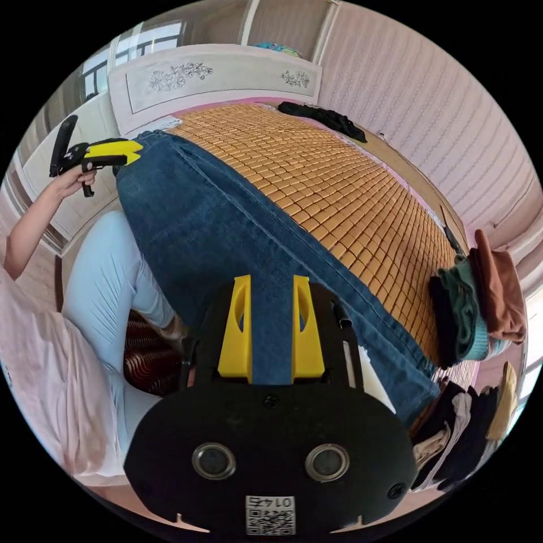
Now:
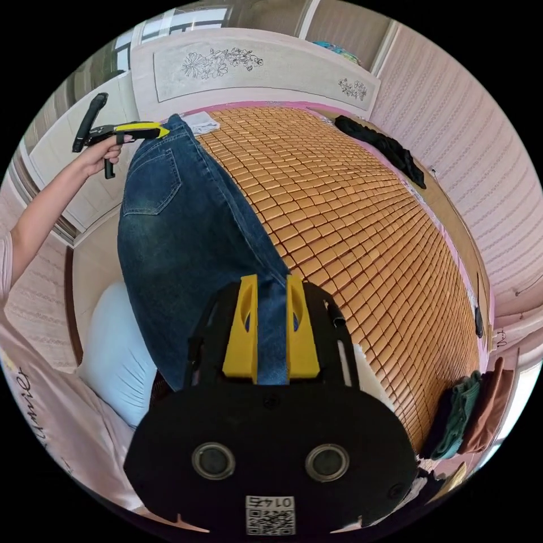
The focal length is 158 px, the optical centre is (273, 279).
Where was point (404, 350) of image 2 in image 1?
[346, 221]
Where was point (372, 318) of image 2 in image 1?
[299, 193]
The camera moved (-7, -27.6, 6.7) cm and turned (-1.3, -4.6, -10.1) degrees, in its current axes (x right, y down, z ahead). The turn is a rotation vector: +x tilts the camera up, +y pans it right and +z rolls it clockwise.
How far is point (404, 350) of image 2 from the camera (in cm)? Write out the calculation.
Same point in image 1: (346, 221)
Lens distortion: too large to triangulate
Depth by eye ≈ 26.4 cm
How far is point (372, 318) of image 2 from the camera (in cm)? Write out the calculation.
Same point in image 1: (299, 193)
Lens distortion: too large to triangulate
Depth by eye ≈ 27.2 cm
